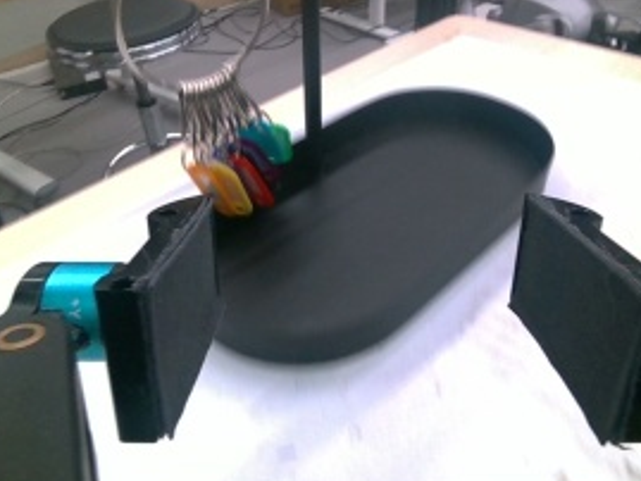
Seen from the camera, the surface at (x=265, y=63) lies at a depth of 2.0 m.
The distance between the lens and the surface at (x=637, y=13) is 2.3 m.
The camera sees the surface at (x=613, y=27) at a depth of 1.8 m.
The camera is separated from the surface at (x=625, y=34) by 1.7 m.
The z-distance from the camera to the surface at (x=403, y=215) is 0.4 m.
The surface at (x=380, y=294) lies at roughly 0.3 m from the camera.
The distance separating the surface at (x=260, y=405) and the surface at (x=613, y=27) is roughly 2.1 m.
